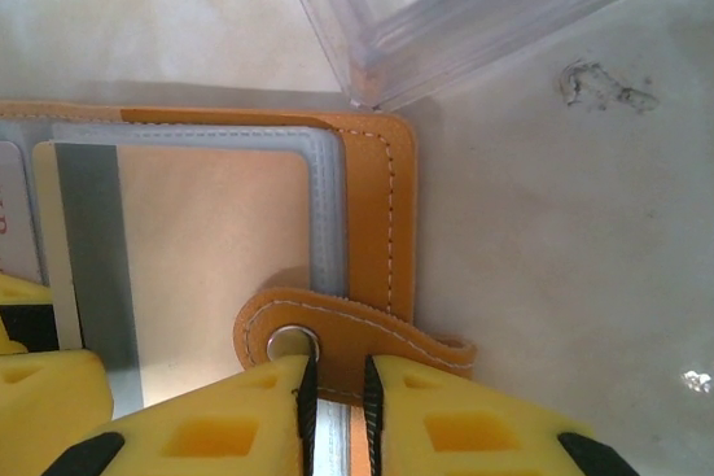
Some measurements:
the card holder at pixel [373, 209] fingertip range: 3.3cm.
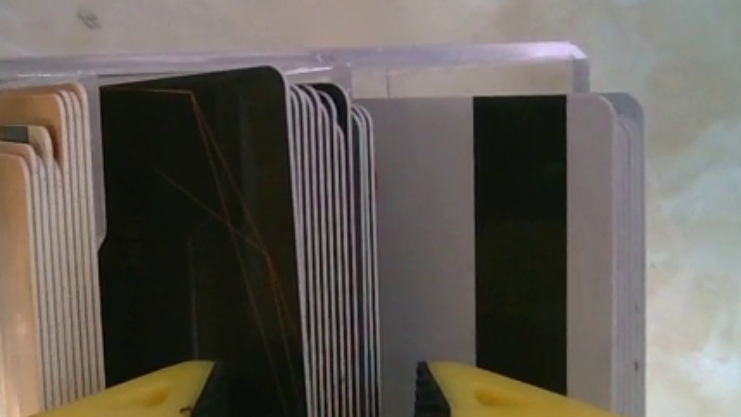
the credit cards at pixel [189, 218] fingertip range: 3.1cm.
